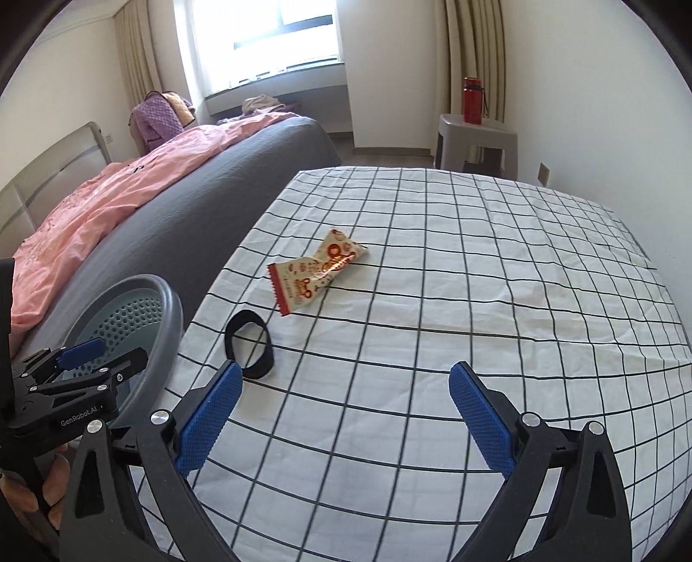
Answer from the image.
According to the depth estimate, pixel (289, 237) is 13.3 inches from the camera.
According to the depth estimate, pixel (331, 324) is 9.4 inches from the camera.
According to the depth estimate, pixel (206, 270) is 20.8 inches from the camera.
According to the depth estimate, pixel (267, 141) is 28.9 inches from the camera.
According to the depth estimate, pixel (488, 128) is 27.7 inches from the camera.
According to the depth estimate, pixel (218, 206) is 21.6 inches from the camera.
